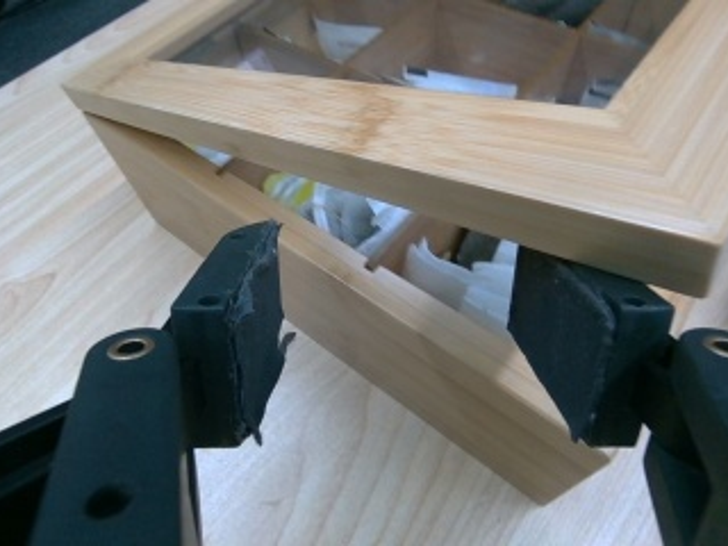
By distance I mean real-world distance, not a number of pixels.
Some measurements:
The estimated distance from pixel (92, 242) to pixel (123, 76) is 10.5 cm.
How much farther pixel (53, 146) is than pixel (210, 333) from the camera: 23.4 cm.
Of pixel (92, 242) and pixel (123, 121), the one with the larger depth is pixel (92, 242).
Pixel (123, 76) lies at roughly 19.6 cm from the camera.
